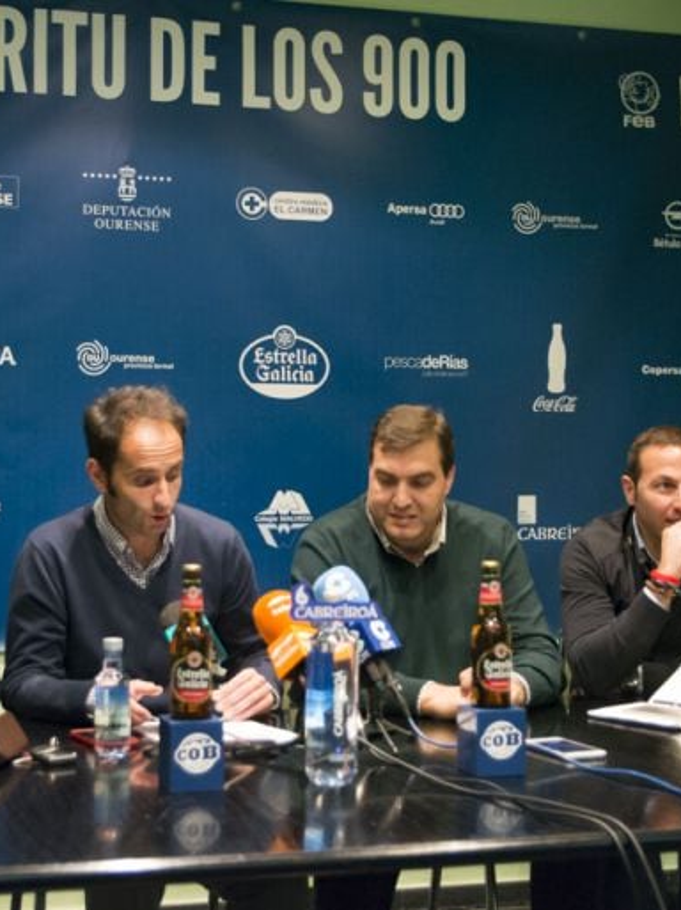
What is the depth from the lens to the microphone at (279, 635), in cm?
233.9
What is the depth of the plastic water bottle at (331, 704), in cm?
206.6
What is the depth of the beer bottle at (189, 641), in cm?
199.9
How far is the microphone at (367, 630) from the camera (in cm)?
227.9
